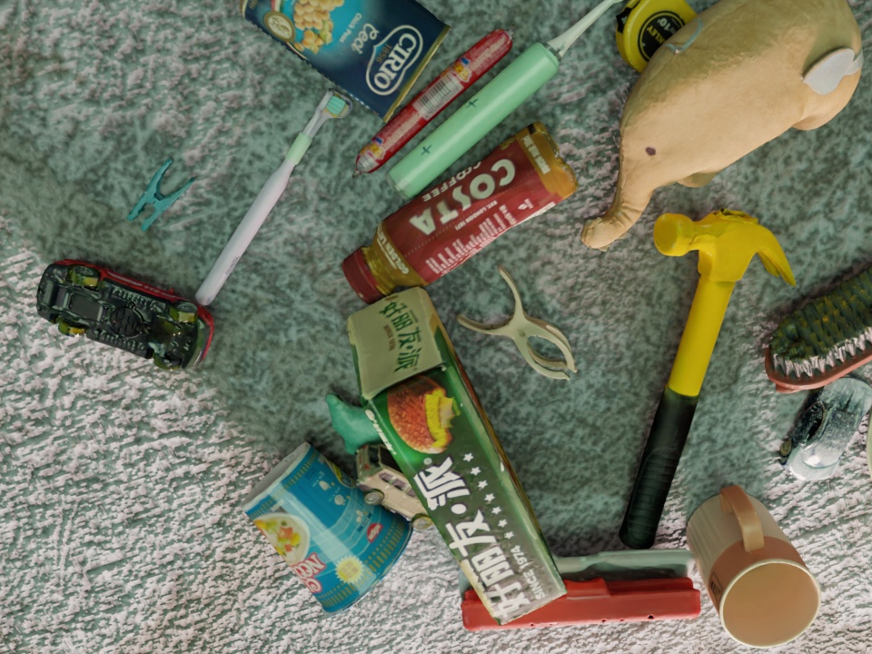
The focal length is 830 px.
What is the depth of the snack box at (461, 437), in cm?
60.6
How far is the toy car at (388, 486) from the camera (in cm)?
65.6
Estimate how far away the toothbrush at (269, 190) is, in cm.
59.8
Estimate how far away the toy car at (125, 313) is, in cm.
60.2
